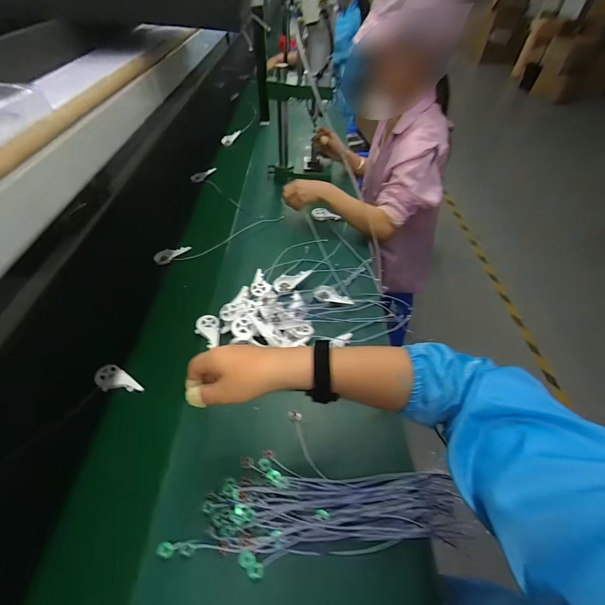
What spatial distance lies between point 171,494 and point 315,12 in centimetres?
103.7

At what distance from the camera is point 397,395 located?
34.9 cm

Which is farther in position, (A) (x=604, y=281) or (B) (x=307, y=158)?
(B) (x=307, y=158)

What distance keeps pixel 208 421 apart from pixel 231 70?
2079mm

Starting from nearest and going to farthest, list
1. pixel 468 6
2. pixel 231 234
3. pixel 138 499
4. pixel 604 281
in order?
1. pixel 604 281
2. pixel 138 499
3. pixel 231 234
4. pixel 468 6

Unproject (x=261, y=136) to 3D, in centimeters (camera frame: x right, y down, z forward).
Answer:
(-17.2, -69.8, 133.6)

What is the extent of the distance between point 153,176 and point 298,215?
70.2 cm

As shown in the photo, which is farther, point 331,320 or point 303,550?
point 331,320

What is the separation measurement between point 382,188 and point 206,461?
0.779 m

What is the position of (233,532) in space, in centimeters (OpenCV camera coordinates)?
(-9.4, 31.2, 43.3)

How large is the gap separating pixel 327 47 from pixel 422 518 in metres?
1.018

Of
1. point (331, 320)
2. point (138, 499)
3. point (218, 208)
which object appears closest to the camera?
point (138, 499)

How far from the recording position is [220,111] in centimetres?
145.9

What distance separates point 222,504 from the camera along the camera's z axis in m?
0.448

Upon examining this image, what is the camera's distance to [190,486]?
0.516 m

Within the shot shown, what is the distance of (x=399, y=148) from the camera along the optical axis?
82.6 centimetres

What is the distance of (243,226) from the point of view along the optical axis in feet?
2.974

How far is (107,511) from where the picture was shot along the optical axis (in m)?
0.491

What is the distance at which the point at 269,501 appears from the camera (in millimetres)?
449

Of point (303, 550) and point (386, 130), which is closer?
point (303, 550)

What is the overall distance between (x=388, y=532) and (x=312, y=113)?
105.4 centimetres

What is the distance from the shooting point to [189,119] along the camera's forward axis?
132.7 cm

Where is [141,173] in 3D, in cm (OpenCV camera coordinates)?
(-62.8, -50.2, 123.9)
